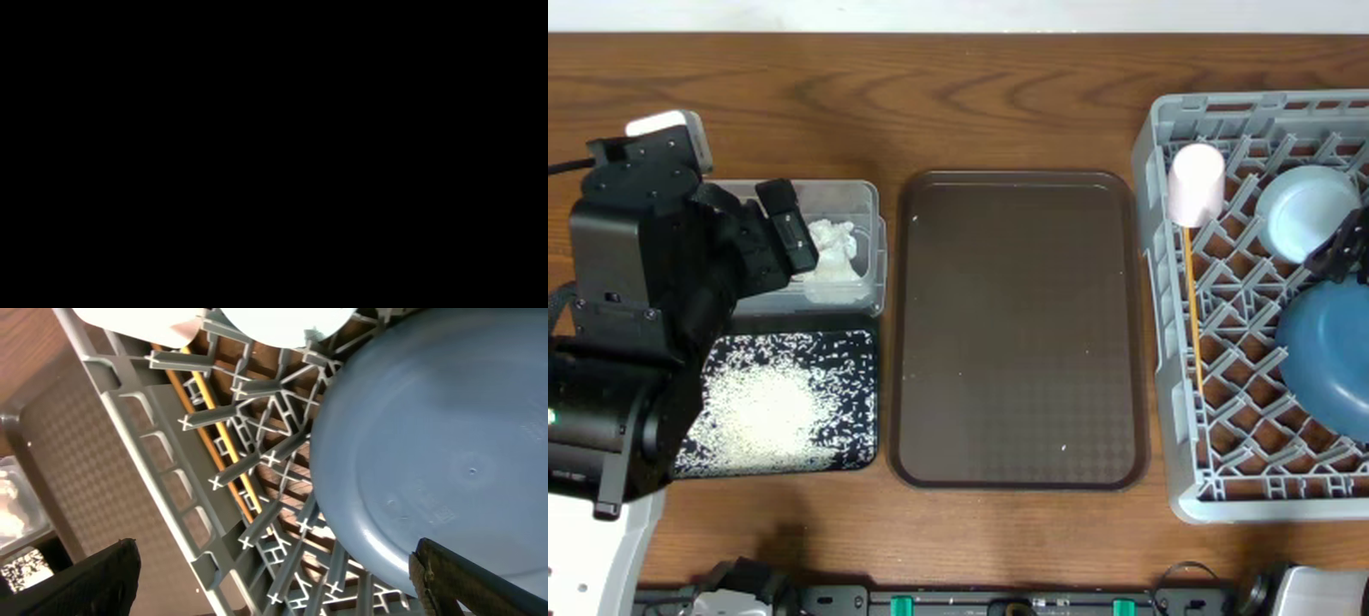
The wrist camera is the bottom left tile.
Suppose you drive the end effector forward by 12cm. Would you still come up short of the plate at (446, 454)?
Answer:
no
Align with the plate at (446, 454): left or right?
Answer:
right
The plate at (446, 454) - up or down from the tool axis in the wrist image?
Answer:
up
